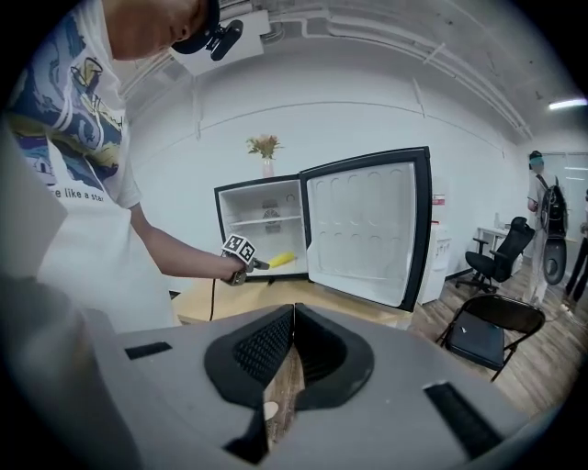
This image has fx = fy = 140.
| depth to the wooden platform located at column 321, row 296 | 51.8 cm |
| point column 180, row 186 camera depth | 127.2 cm |
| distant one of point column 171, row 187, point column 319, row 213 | Point column 171, row 187 |
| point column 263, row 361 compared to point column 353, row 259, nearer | Point column 263, row 361 |
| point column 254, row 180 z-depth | 54.7 cm |
